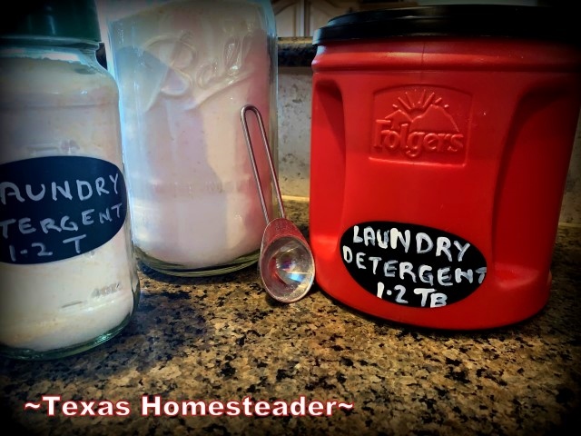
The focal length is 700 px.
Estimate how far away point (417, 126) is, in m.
0.406
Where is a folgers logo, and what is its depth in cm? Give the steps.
Location: (419, 130)
Edges: (375, 124), (465, 135)
Span in pixels = sqrt((465 - 375)^2 + (135 - 124)^2) = 91 px
Real span: about 5.2 cm
Depth = focal length * real span / span in pixels = 700 * 5.2 / 91 = 40.0 cm
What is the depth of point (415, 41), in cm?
39.7
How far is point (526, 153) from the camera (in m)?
0.417
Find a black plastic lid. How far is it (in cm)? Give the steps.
Location: (454, 23)
Edges: (316, 32), (577, 21)
Span in pixels = sqrt((577 - 316)^2 + (32 - 21)^2) = 261 px
Real span: about 14.3 cm
Depth = focal length * real span / span in pixels = 700 * 14.3 / 261 = 38.4 cm
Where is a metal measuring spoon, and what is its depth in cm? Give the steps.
Location: (279, 237)
Edges: (248, 104), (295, 301)
Span in pixels = sqrt((295 - 248)^2 + (301 - 104)^2) = 203 px
Real span: about 14.2 cm
Depth = focal length * real span / span in pixels = 700 * 14.2 / 203 = 49.0 cm
